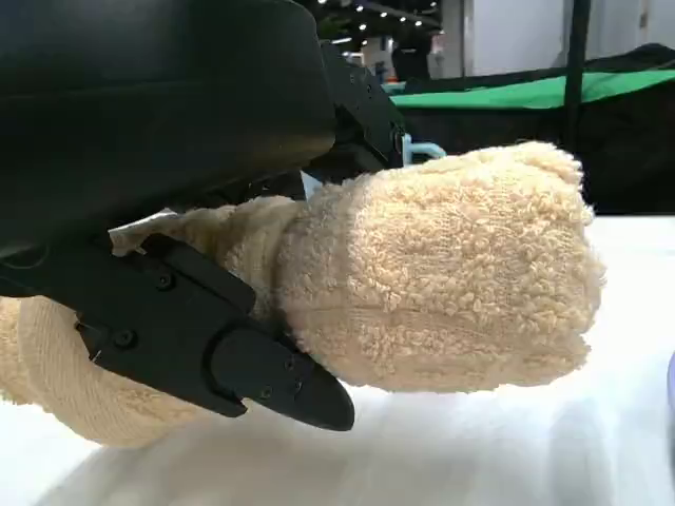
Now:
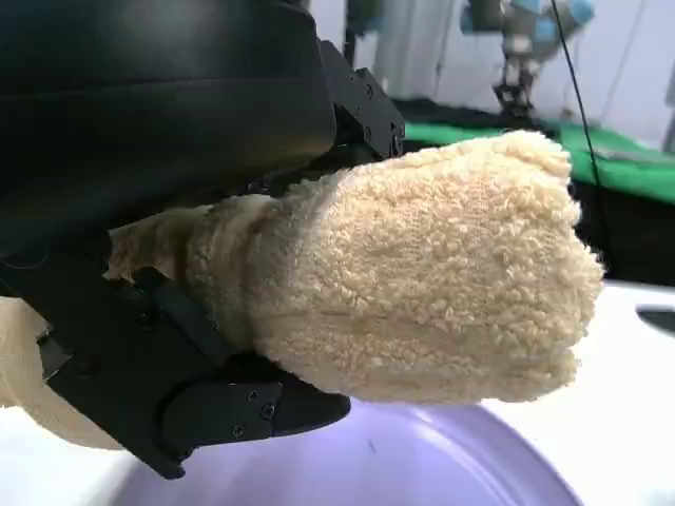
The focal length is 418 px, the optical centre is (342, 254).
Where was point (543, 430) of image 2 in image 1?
out of view
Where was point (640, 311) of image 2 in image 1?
out of view
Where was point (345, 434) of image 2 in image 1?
out of view
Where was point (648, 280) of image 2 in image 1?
out of view
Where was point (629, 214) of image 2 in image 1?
out of view
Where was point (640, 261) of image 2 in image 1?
out of view
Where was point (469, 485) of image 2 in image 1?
out of view
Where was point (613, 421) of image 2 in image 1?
out of view
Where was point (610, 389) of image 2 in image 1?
out of view
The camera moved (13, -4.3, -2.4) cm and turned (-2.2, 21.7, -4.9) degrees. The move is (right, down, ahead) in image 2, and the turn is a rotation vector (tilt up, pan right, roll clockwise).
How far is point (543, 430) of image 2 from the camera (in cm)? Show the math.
Same point in image 1: out of view, so can't triangulate
Depth by eye ≈ 25.0 cm
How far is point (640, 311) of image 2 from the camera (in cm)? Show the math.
Same point in image 1: out of view, so can't triangulate
Depth by eye ≈ 41.2 cm
